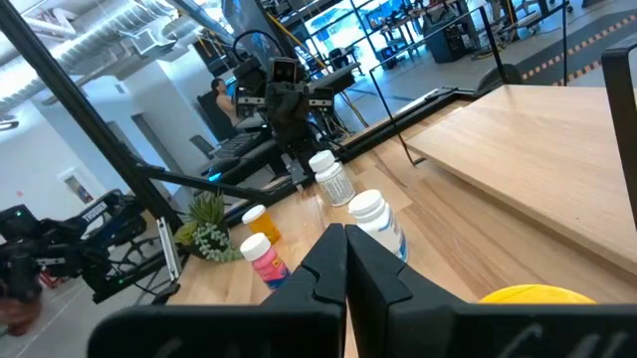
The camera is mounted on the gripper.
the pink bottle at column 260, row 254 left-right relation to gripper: Left.
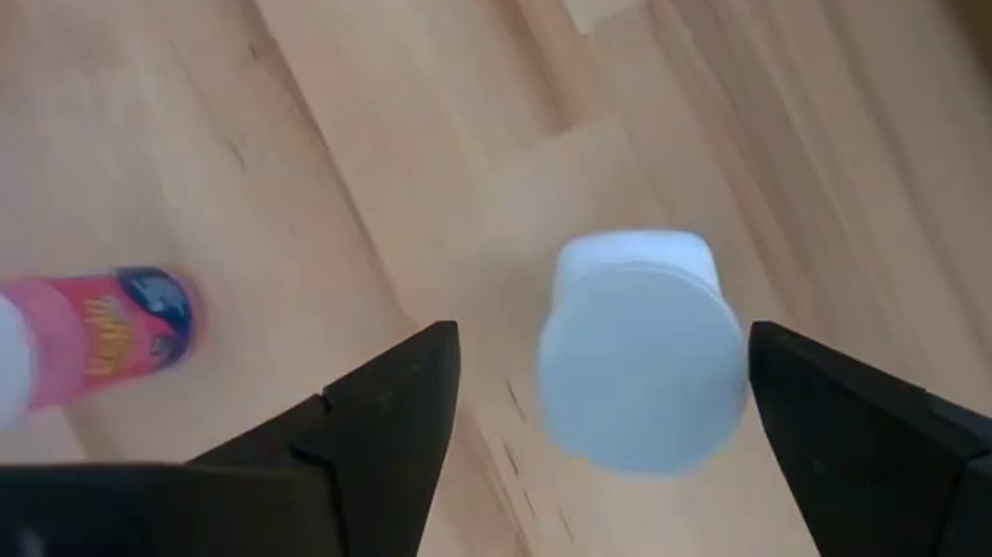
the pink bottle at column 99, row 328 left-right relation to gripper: Left.
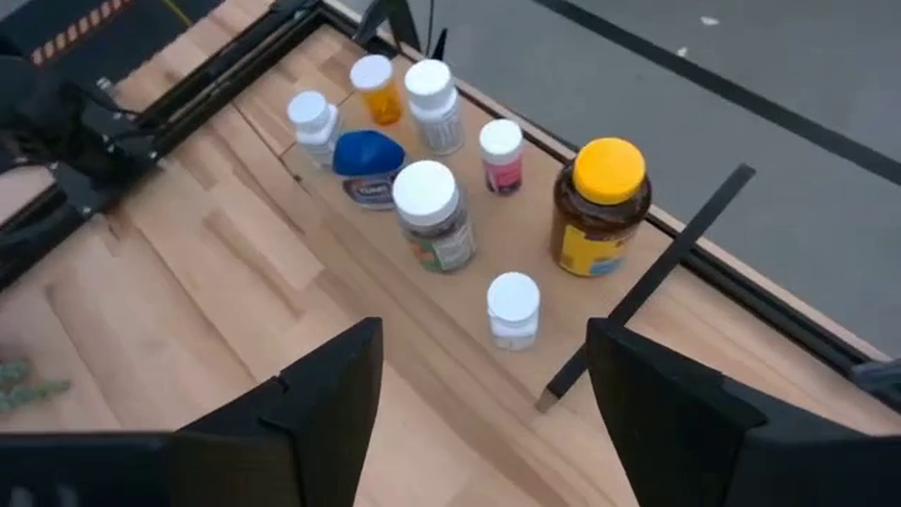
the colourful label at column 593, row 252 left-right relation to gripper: Right.
